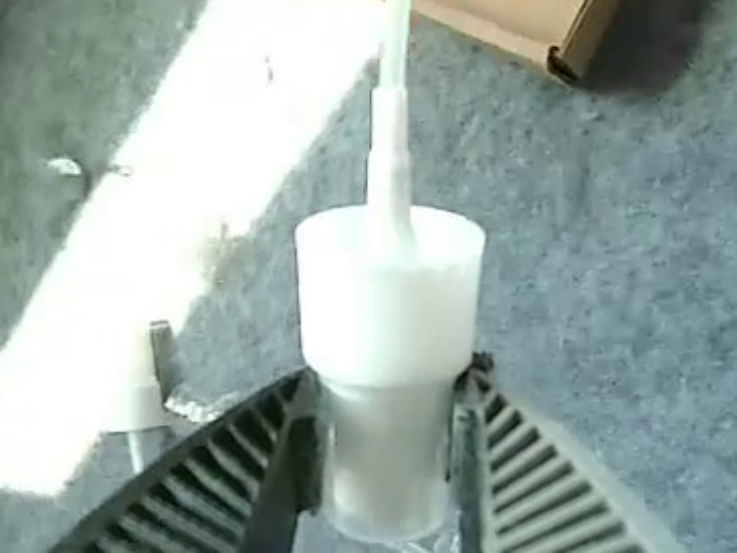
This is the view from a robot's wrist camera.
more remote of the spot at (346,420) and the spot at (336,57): The spot at (336,57)
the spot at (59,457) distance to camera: 0.381 metres
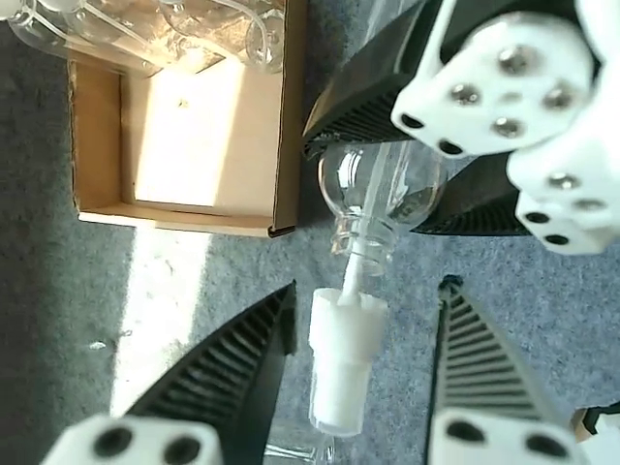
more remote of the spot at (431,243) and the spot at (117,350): The spot at (117,350)
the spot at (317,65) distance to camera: 0.277 metres
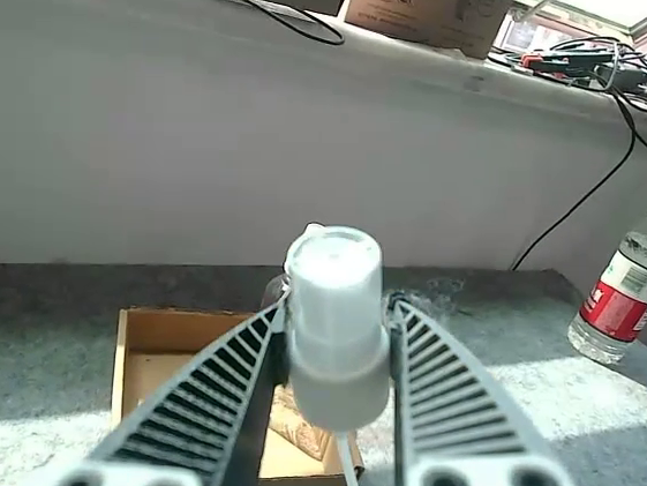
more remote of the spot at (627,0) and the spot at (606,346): The spot at (627,0)
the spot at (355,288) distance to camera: 0.114 metres
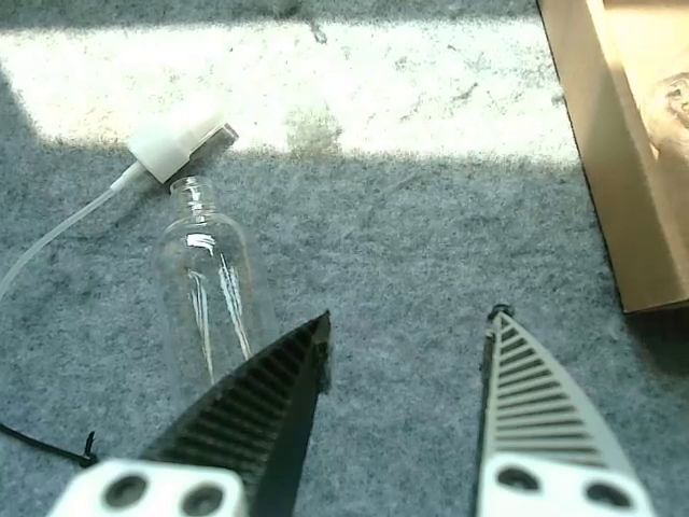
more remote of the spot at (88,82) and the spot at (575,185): The spot at (88,82)
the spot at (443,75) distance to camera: 0.218 metres
